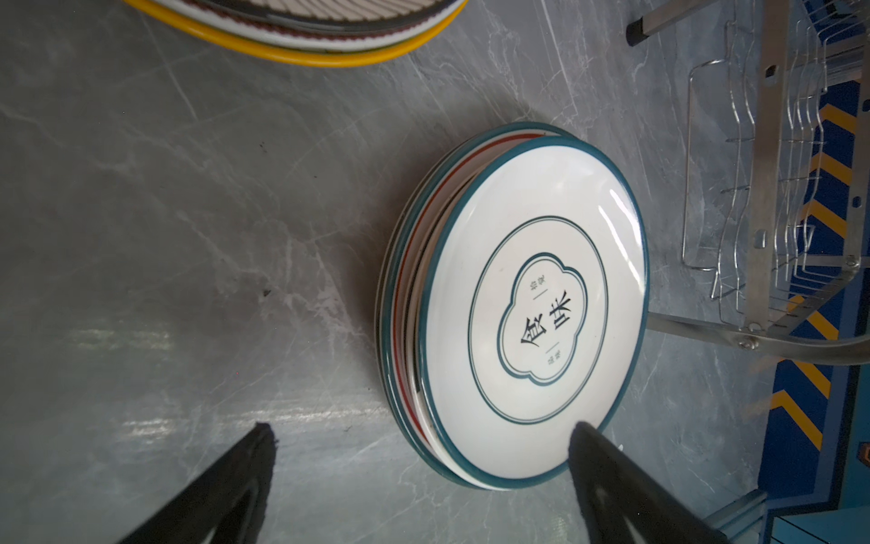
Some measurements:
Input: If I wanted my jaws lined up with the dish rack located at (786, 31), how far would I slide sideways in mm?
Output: right by 217 mm
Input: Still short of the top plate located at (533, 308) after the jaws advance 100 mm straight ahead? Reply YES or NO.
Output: NO
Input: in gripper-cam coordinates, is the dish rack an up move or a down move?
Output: up
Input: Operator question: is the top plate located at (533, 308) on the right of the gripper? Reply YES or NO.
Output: YES
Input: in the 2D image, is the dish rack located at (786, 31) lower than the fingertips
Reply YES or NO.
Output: NO
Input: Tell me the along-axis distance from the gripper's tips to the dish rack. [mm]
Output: 160 mm
